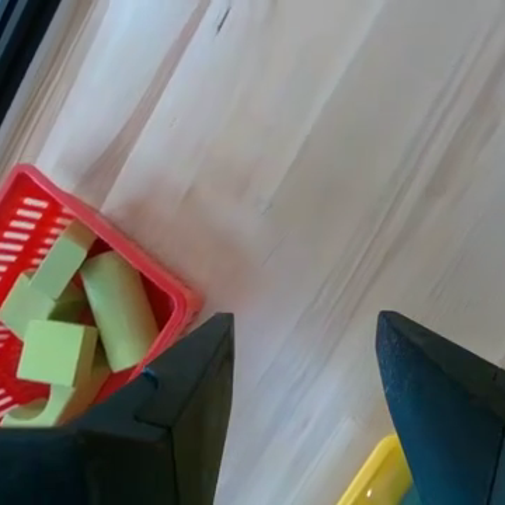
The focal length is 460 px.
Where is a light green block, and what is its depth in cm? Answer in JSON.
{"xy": [62, 261], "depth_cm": 22.2}
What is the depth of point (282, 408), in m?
0.235
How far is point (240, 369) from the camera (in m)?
0.242
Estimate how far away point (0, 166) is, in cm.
29.1
